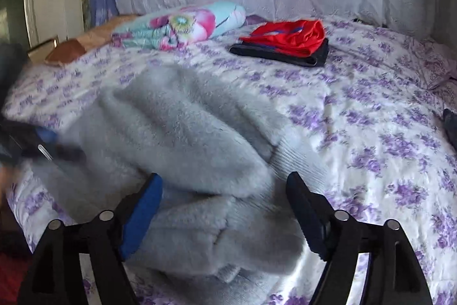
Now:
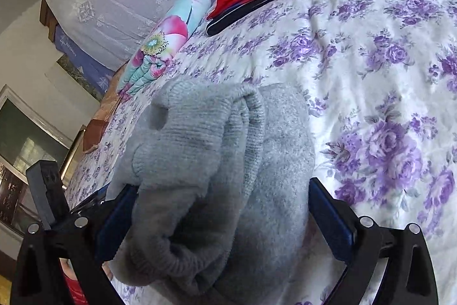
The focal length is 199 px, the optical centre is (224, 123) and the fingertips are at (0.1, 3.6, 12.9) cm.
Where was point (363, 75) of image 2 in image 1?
[348, 166]
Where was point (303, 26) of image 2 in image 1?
[319, 106]
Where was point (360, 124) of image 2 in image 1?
[337, 193]
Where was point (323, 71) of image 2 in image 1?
[323, 147]
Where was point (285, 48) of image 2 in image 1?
[301, 114]
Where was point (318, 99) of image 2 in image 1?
[315, 164]
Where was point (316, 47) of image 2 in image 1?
[322, 128]
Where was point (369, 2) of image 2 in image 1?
[372, 122]
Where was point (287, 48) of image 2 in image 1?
[302, 115]
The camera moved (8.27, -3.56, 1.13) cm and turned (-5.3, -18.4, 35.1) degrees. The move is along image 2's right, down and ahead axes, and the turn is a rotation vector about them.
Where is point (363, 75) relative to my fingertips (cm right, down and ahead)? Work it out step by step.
Same point in image 1: (348, 166)
Lens distortion: too large to triangulate
Depth by eye ~ 12.6 cm
Right of the camera ~ 11.0 cm
Down from the camera ~ -3.8 cm
From the fingertips = (right, down, depth) - fingertips = (11.0, -3.8, 12.6) - (0.1, 3.6, 12.9) = (10.9, -7.4, -0.3) cm
Between the fingers? no
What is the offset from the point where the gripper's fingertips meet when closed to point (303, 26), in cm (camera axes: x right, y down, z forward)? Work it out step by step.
Same point in image 1: (319, 106)
Lens distortion: large, but it mostly cancels out here
With the camera's turn undone = (319, 106) rotated by (5.3, 18.4, -35.1) degrees = (371, -5)
Parallax in x = 371 - 303 = 68 px
Pixels from centre = 371 - 224 = 147 px
Depth = (focal length * move right - pixels from centre * move ahead) / parallax = (199 * 8.27 - 147 * 1.13) / 68 = (1645.73 - 166.11) / 68 = 1479.62 / 68 = 21.8 cm
Right of the camera ~ 10.1 cm
Down from the camera ~ -12.5 cm
From the fingertips = (right, down, depth) - fingertips = (10.1, -12.5, 21.8) - (0.1, 3.6, 12.9) = (10.0, -16.1, 8.9) cm
Between the fingers? no
